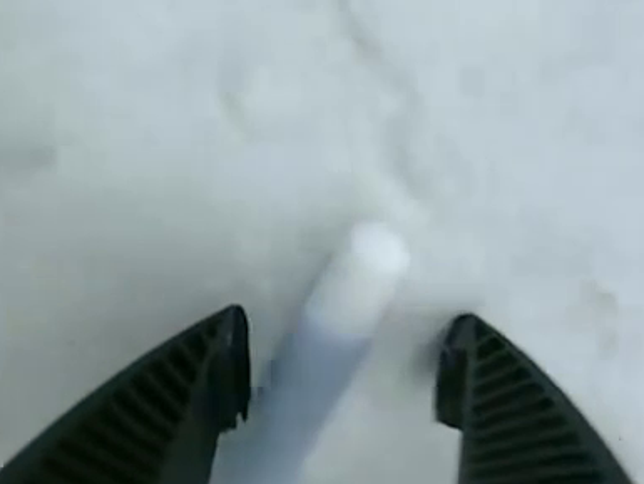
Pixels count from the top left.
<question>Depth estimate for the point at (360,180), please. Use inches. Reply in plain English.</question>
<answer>The point at (360,180) has a depth from the camera of 5.0 in.</answer>
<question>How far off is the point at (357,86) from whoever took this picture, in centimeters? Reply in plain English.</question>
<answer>The point at (357,86) appears at a camera distance of 12.1 cm.</answer>
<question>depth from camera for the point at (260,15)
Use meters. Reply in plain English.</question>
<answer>The camera sees the point at (260,15) at a depth of 0.118 m.</answer>
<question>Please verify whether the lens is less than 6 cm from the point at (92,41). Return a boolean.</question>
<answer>false</answer>
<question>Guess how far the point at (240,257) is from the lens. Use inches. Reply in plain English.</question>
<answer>The point at (240,257) has a depth from the camera of 5.2 in.</answer>
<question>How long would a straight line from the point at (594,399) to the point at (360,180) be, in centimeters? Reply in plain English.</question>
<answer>The direct distance between the point at (594,399) and the point at (360,180) works out to 5.9 cm.</answer>
